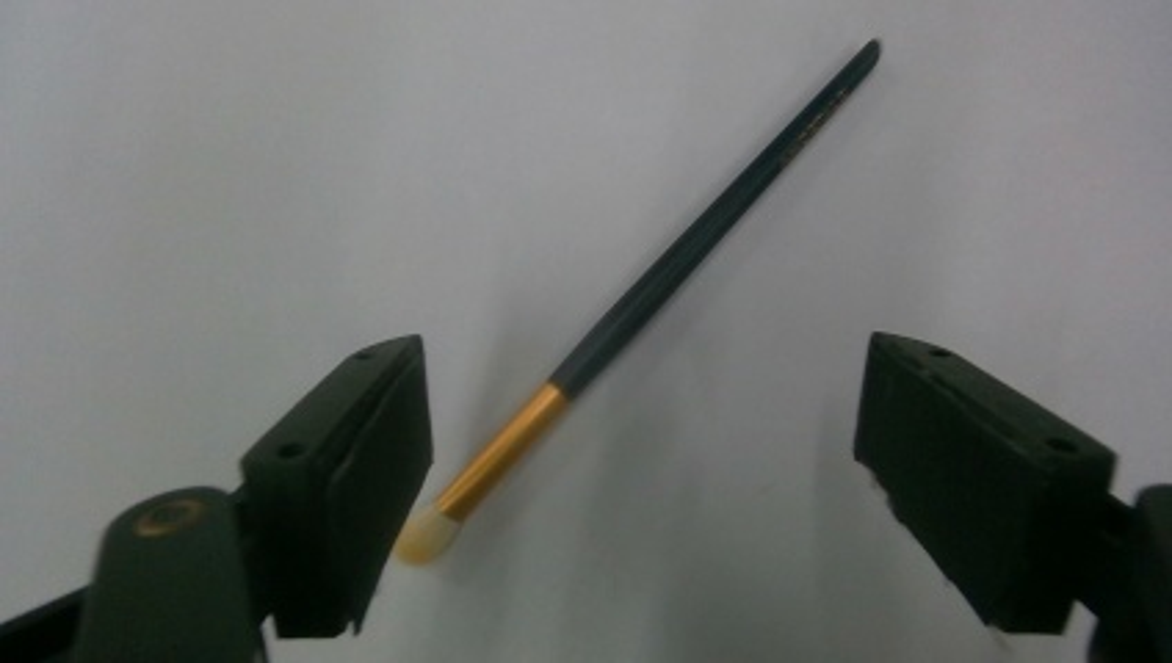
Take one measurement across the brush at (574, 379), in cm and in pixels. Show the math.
Real span ≈ 15.9 cm
Endpoints: (403, 560), (878, 58)
Apparent span = √((878 − 403)² + (560 − 58)²) = 691 px
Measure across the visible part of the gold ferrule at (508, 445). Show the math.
Real span ≈ 3.6 cm
Endpoints: (445, 514), (559, 390)
Apparent span = √((559 − 445)² + (514 − 390)²) = 168 px
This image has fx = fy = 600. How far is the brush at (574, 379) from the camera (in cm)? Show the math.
Distance from the camera = focal length × real span / apparent span = 600 × 15.9 / 691 = 13.8 cm
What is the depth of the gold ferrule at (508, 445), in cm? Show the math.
Distance from the camera = focal length × real span / apparent span = 600 × 3.6 / 168 = 12.9 cm
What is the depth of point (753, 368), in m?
0.137
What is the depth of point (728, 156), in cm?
14.1
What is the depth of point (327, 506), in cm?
6.3
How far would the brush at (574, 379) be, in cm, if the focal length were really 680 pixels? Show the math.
Distance from the camera = focal length × real span / apparent span = 680 × 15.9 / 691 = 15.6 cm
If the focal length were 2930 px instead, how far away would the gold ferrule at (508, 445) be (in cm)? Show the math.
Distance from the camera = focal length × real span / apparent span = 2930 × 3.6 / 168 = 62.8 cm
